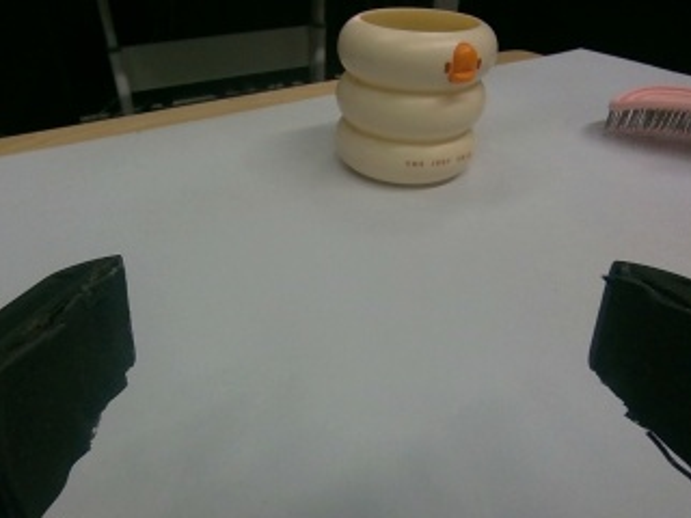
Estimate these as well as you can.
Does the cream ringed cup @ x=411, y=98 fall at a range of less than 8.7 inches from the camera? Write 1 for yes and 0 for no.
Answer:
0
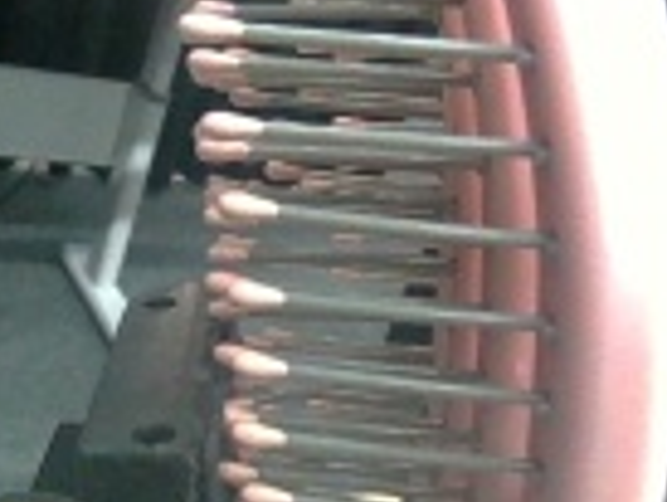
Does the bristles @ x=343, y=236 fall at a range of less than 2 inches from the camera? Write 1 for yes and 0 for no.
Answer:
0
